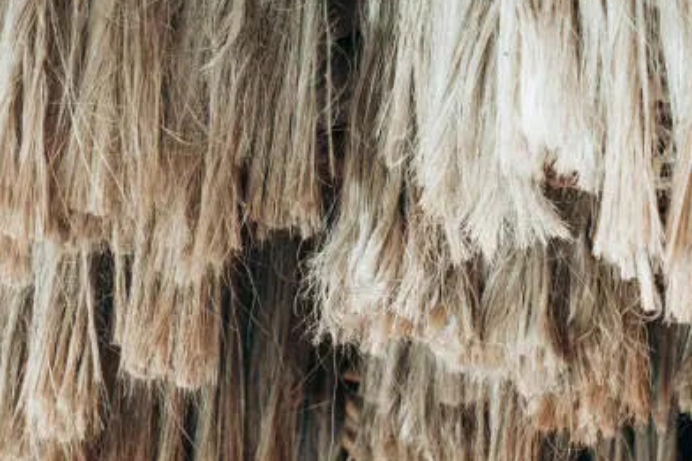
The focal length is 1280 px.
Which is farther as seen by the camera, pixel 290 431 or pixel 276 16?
pixel 290 431

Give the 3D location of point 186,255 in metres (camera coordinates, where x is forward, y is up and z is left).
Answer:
(1.80, -0.03, 0.22)

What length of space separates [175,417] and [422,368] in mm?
488

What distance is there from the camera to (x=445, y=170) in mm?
1641

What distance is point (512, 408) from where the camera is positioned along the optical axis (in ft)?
7.73

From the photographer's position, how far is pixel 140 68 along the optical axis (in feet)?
5.82

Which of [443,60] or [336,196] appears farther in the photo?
[336,196]

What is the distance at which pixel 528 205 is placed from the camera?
159 cm

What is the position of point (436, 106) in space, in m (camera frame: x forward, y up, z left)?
(1.66, 0.16, -0.12)

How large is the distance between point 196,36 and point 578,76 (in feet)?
2.01

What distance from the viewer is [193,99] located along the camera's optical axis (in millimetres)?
1833

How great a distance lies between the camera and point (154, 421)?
257cm

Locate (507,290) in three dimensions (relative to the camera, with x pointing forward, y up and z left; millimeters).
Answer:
(1963, -92, -248)

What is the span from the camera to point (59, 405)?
6.29ft

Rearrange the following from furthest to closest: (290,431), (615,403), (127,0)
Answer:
(290,431), (615,403), (127,0)

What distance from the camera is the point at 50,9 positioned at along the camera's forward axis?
1.73 metres

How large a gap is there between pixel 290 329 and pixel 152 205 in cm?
86

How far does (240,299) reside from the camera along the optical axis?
2621mm

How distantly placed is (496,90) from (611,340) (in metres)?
0.58

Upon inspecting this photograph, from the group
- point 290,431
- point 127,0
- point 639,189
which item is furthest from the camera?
point 290,431

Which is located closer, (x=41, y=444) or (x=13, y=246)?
(x=13, y=246)

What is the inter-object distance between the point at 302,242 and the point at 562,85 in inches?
44.4

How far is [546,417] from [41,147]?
3.09 feet
